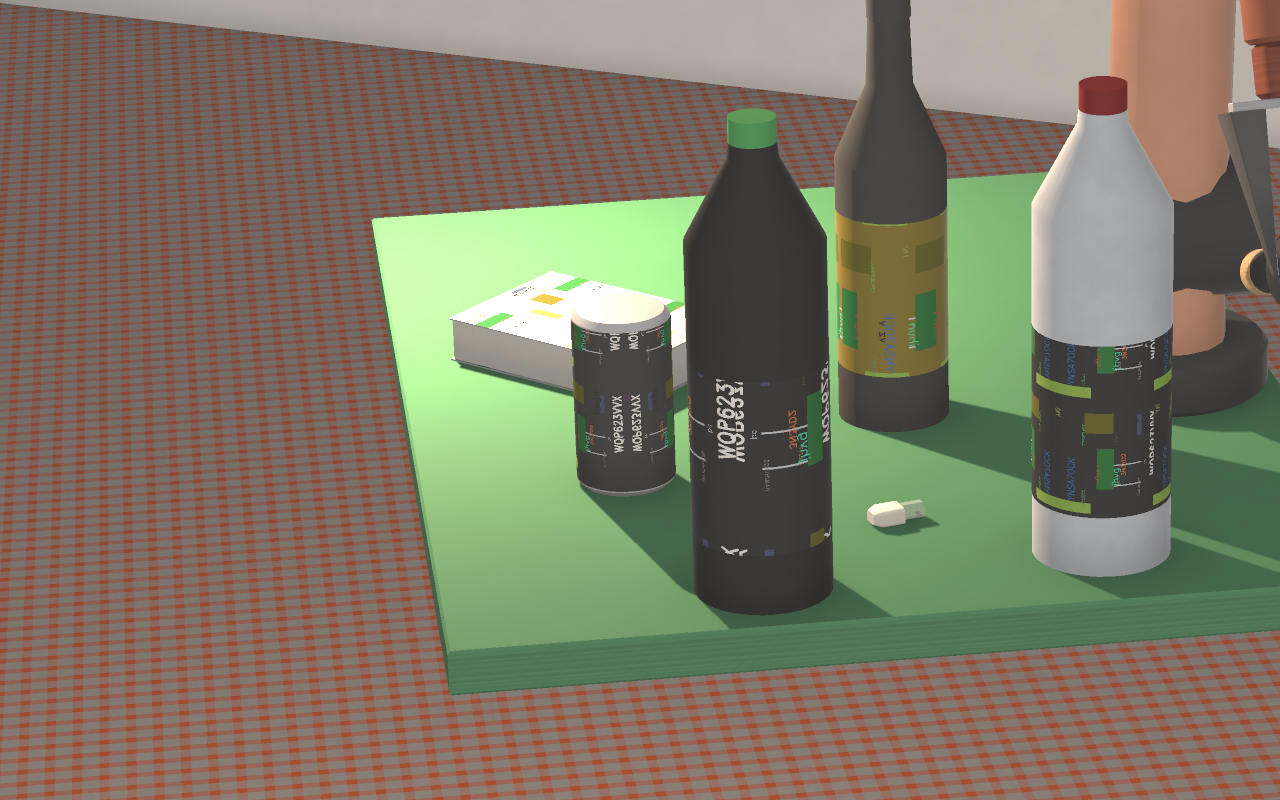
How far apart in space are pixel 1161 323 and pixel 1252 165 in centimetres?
11.3

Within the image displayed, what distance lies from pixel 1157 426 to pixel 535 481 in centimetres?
44.2

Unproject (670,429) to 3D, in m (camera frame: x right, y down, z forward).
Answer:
(0.020, 0.020, 2.961)

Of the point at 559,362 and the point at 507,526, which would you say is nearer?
the point at 507,526

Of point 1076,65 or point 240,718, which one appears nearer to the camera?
point 240,718

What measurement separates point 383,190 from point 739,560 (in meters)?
3.676

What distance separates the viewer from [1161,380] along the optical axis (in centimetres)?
278.2

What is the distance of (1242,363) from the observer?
10.041 ft

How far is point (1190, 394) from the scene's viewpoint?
3049 millimetres

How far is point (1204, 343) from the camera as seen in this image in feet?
10.086

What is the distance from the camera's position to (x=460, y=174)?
21.160 ft

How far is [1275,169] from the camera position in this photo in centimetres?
634.8

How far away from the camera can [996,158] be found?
6435mm

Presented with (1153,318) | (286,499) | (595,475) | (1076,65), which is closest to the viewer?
(1153,318)

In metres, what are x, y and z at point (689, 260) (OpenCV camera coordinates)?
(0.030, -0.085, 2.718)

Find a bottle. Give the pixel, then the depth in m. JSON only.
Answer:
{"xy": [1102, 347], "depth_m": 2.757}

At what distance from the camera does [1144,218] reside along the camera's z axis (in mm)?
2734

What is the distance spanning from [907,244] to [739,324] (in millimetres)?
323
